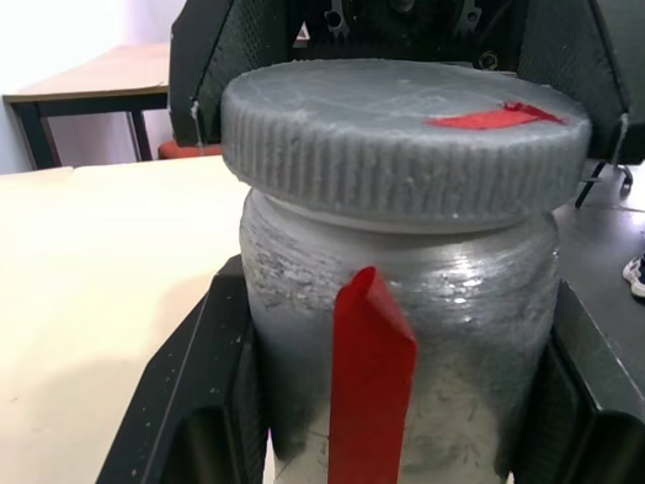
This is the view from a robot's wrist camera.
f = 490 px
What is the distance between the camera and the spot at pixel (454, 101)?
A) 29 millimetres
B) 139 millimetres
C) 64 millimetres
C
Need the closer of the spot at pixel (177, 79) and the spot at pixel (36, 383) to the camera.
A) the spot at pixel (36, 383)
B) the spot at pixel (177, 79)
B
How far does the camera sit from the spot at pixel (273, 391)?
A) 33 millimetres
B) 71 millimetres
B
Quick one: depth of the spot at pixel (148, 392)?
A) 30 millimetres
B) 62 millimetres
B
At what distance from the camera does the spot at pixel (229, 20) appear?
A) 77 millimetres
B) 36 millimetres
A
